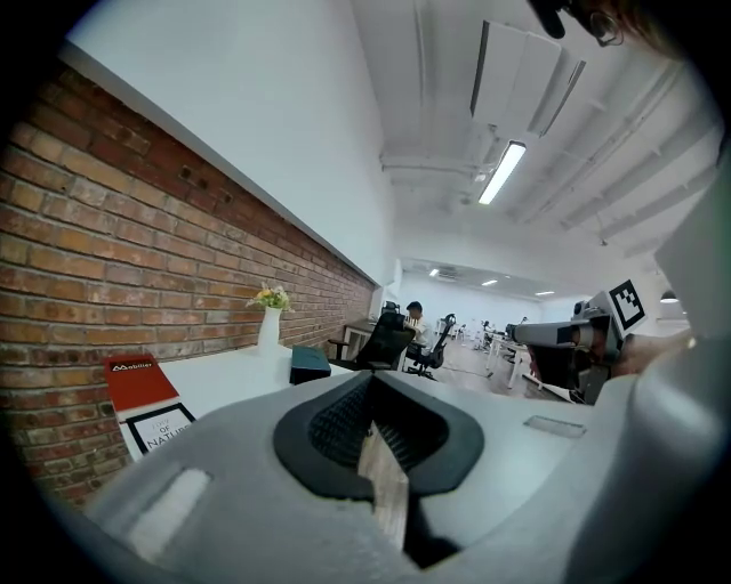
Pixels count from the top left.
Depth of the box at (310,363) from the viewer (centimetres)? 63.5
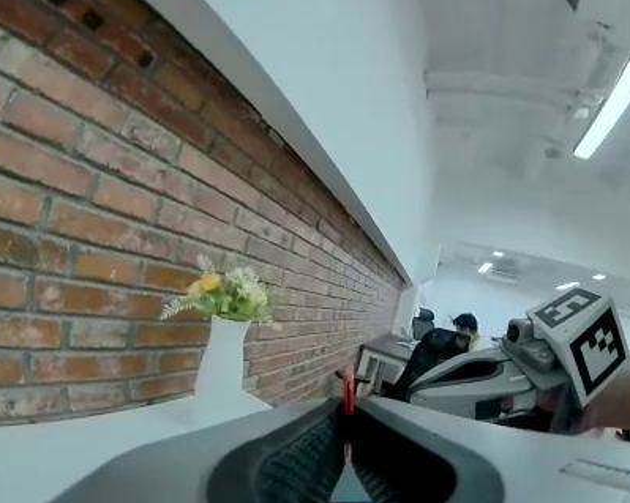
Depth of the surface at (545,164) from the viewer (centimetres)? 211.8
